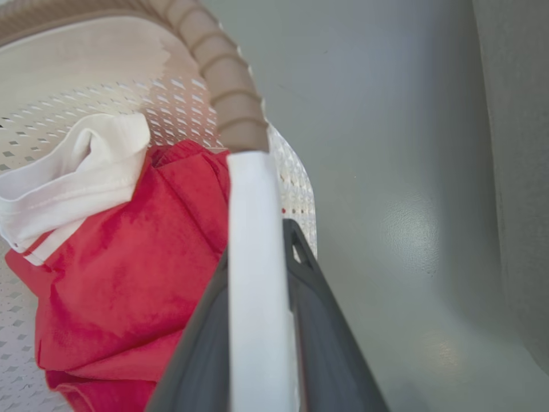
The camera sees the spot at column 78, row 142 at a depth of 151 mm.
The camera sees the spot at column 193, row 188 at a depth of 164 mm.
The camera sees the spot at column 154, row 214 at a depth of 158 mm.
The camera sees the spot at column 119, row 236 at a depth of 158 mm.
The camera sees the spot at column 82, row 188 at a depth of 151 mm.
The camera sees the spot at column 52, row 263 at a depth of 161 mm.
